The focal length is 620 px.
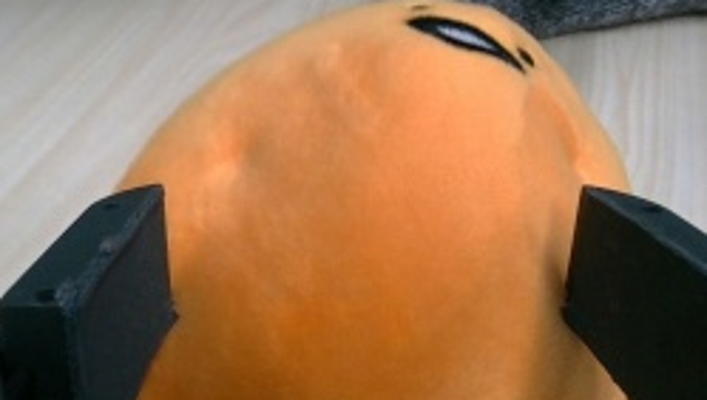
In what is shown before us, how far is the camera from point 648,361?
81mm

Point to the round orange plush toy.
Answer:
(381, 256)

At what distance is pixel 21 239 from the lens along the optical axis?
0.698 feet

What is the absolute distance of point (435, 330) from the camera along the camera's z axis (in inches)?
3.45

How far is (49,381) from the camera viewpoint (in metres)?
0.062

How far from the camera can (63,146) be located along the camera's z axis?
24.4 cm

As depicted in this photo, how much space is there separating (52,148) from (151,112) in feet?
0.141

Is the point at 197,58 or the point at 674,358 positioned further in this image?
the point at 197,58

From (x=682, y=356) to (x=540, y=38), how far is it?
25.6 centimetres

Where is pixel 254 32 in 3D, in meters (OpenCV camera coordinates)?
(-0.049, -0.083, 0.300)

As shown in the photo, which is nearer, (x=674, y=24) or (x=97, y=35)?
(x=97, y=35)

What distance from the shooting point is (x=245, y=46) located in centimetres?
29.2

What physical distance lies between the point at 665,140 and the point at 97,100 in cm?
24.4

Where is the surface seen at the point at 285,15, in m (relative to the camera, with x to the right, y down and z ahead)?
(-0.035, -0.094, 0.312)

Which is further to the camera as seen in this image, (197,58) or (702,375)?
(197,58)

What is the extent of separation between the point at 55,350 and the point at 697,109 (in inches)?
11.48

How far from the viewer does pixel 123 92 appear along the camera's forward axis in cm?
26.7

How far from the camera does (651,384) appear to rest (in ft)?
0.265
